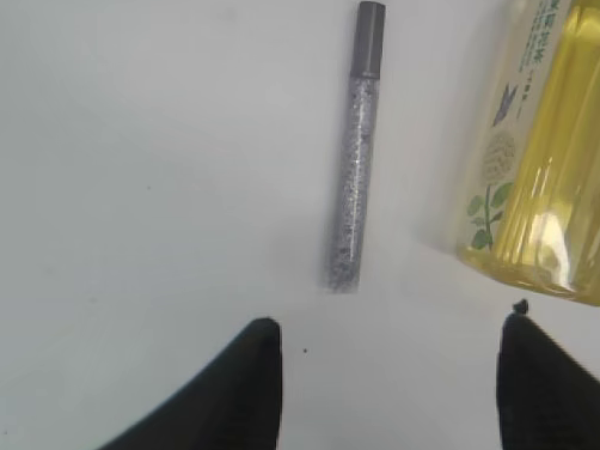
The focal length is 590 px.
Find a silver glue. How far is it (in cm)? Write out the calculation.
Location: (354, 163)
Endpoints: (340, 292), (374, 2)
Apparent size = sqrt((374 - 340)^2 + (292 - 2)^2) = 292 px
Real size ≈ 12.7 cm
Distance = focal length * real size / apparent size = 590 * 12.7 / 292 = 25.7 cm
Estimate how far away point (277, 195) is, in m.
0.261
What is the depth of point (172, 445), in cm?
7.5
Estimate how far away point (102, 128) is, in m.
0.242
